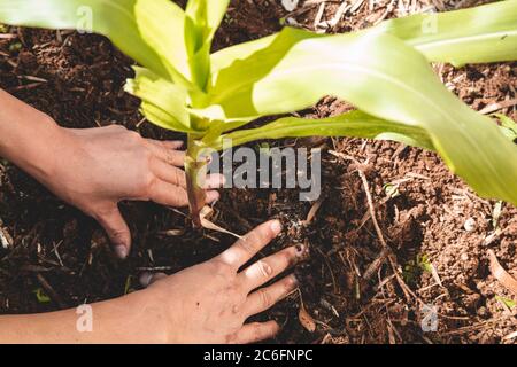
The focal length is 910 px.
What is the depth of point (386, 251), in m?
0.958
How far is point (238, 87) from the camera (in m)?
0.743
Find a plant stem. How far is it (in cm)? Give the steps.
Pixel: (195, 179)
Endpoints: (193, 137), (197, 227)
Apparent size = √((197 − 193)² + (227 − 137)²) = 90 px
Real size ≈ 8.5 cm
Depth = focal length × real size / apparent size = 910 × 8.5 / 90 = 85.9 cm
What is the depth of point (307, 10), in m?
1.003
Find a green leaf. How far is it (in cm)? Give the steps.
Pixel: (332, 130)
Endpoints: (208, 143), (422, 130)
Apparent size = √((422 − 208)² + (143 − 130)²) = 214 px
Real size ≈ 18.9 cm
Depth = focal length × real size / apparent size = 910 × 18.9 / 214 = 80.4 cm
